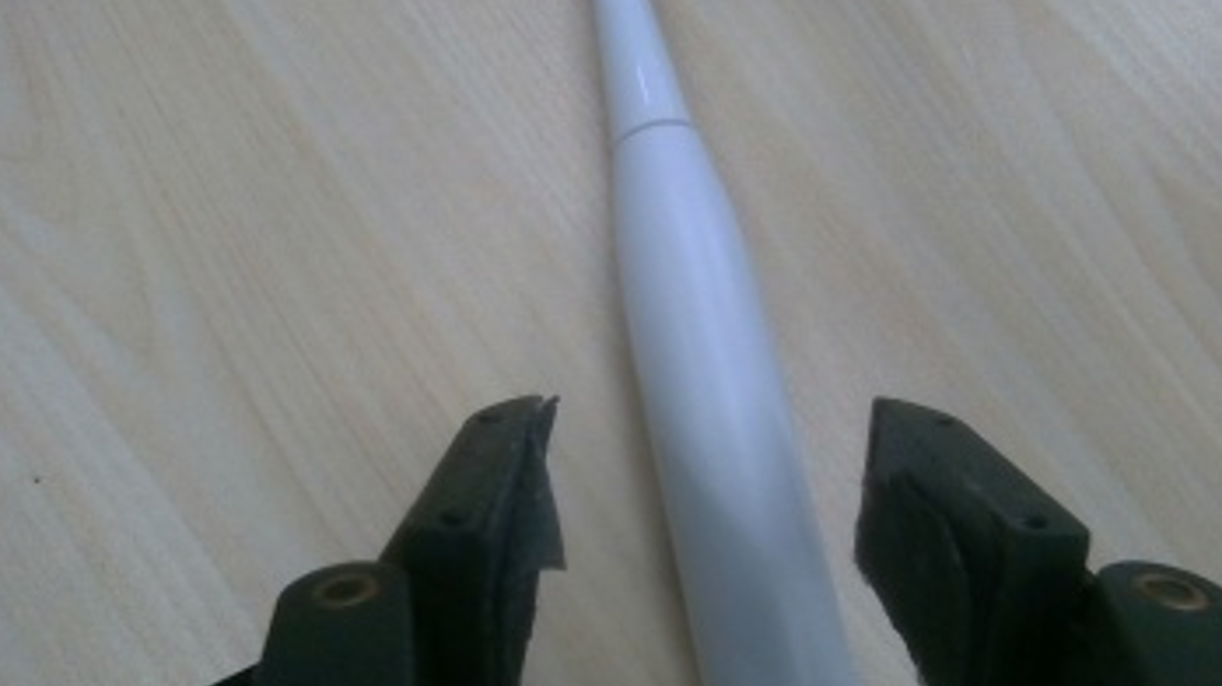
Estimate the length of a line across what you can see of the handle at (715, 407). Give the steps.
Actual size ≈ 2.4 cm
Edges: (648, 422), (785, 392)
Size in the image = √((785 − 648)² + (422 − 392)²) = 140 px
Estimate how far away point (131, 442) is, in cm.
14.1
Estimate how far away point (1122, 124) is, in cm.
16.5
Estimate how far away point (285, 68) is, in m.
0.15
